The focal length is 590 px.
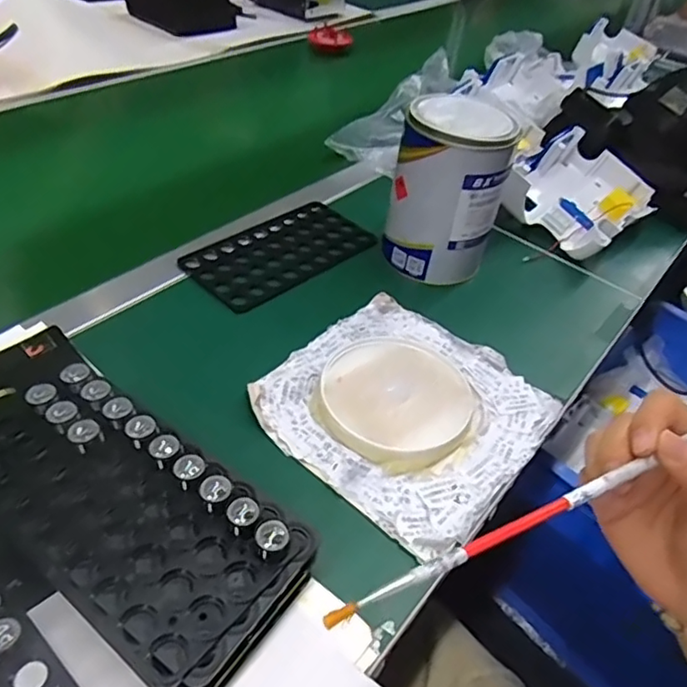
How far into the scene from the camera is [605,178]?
2.477 ft

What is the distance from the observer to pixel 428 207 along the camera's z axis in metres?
0.552

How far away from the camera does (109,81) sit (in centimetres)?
90.2

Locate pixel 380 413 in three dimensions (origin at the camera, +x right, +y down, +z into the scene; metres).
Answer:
(0.028, 0.053, 0.448)

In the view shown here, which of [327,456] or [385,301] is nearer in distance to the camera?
[327,456]

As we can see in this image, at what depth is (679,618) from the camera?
0.316 m

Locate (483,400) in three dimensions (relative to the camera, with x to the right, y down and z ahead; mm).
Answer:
(115, 47, 487)

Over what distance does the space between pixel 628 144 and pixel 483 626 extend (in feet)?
2.202

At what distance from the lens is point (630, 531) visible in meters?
0.324

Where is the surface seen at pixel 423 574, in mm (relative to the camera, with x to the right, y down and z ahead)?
(31, 89, 227)

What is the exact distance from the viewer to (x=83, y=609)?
0.293 metres

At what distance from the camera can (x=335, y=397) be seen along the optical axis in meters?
0.452

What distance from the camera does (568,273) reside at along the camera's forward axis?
2.136 feet

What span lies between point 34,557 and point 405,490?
232 millimetres

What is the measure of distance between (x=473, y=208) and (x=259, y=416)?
0.272 meters

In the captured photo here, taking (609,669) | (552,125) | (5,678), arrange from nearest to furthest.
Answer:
(5,678) < (609,669) < (552,125)

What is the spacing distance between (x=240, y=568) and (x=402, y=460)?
15.0cm

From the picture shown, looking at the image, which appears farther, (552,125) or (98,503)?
(552,125)

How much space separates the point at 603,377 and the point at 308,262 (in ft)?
1.659

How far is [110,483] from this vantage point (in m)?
0.346

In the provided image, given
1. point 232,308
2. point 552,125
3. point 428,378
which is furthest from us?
point 552,125

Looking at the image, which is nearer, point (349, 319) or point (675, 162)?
point (349, 319)

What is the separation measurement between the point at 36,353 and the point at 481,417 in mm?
355
